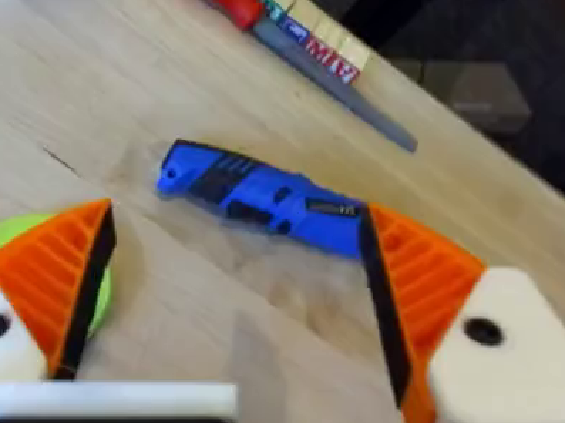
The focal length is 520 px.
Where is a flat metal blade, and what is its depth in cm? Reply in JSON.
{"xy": [320, 73], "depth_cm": 49.6}
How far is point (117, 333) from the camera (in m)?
0.336
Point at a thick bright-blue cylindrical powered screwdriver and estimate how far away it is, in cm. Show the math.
Position in the image: (261, 200)
Edge pixels: (256, 228), (276, 169)
Apparent size = √((276 - 256)² + (228 - 169)²) = 62 px
Real size ≈ 4.7 cm
Distance = focal length · real size / apparent size = 520 · 4.7 / 62 = 39.4 cm
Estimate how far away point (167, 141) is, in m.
0.408
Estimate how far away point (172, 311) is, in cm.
35.6
